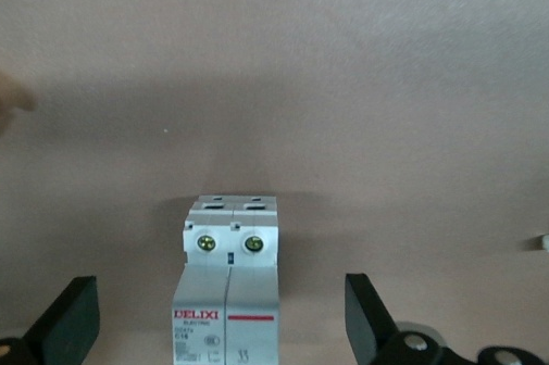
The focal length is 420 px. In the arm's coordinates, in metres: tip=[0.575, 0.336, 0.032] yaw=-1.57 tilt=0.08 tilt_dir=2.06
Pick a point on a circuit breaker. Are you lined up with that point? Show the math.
Circuit breaker: pixel (231, 297)
Going straight down, the gripper lands at: (221, 282)
Gap right in the picture ≈ 0.005 m
Gap up in the picture ≈ 0.006 m, ignoring height (the point only appears below the landing spot because of the viewpoint)
Picture right, in the arm's axes = (cos(yaw), sin(yaw)) = (cos(-1.57), sin(-1.57)) = (0.001, -1.000)
Picture up, in the arm's axes = (-sin(yaw), cos(yaw)) = (1.000, 0.001)
Move = gap right * picture right + gap up * picture up = 0.005 * (0.001, -1.000) + 0.006 * (1.000, 0.001) = (0.006, -0.005) m
Goal = tip + move = (0.575, 0.336) + (0.006, -0.005) = (0.581, 0.331) m
Length of the move = sqrt(0.006^2 + (-0.005)^2) = 0.008 m
Lined up (within 0.02 m)? 0.008 < 0.02, so yes
